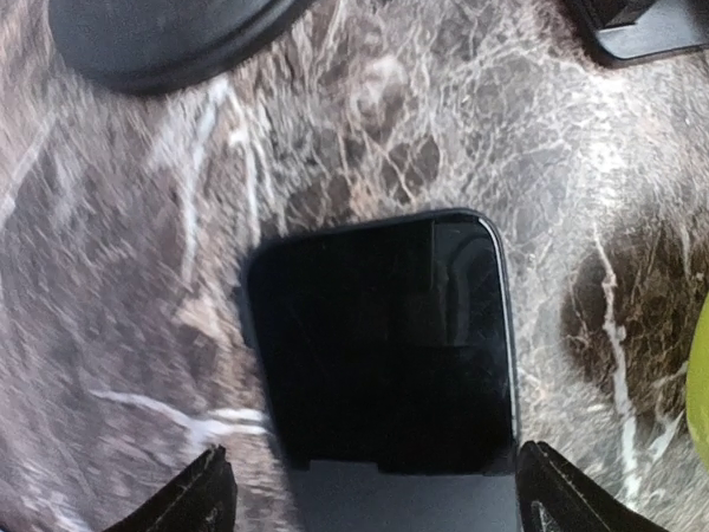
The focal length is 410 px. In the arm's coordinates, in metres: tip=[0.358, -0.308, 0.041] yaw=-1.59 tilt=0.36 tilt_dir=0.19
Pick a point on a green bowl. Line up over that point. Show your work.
Green bowl: pixel (707, 402)
Where the gripper would land: (382, 436)
Error right in the image ≈ 0.091 m
Error up in the image ≈ 0.014 m
Image right, in the arm's axes = (cos(yaw), sin(yaw)) = (cos(-1.59), sin(-1.59)) = (-0.019, -1.000)
Image up, in the arm's axes = (-sin(yaw), cos(yaw)) = (1.000, -0.019)
Move = error right × image right + error up × image up = 0.091 × (-0.019, -1.000) + 0.014 × (1.000, -0.019) = (0.012, -0.091) m
Target = tip + move = (0.358, -0.308) + (0.012, -0.091) = (0.370, -0.399) m
Length of the move = √(0.012² + (-0.091)²) = 0.092 m
Already lined up (within 0.02 m)? 0.092 ≥ 0.02, so no
